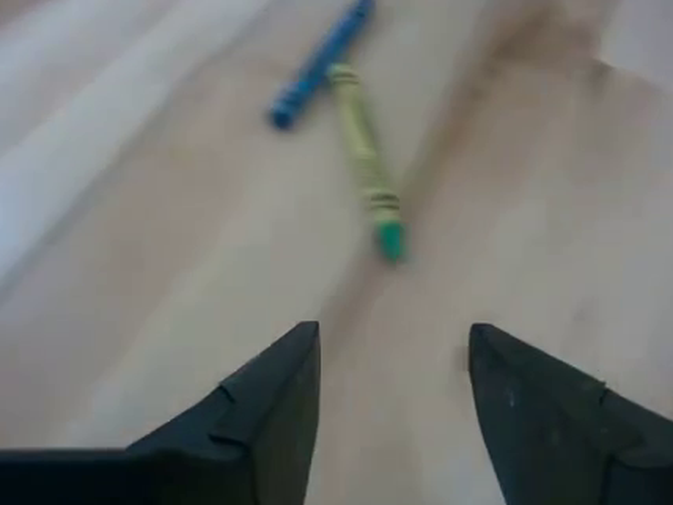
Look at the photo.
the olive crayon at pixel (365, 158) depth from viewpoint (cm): 19
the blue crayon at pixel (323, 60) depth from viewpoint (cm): 21
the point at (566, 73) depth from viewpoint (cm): 22
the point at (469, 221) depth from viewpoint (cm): 18
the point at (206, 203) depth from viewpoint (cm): 18
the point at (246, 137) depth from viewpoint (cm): 20
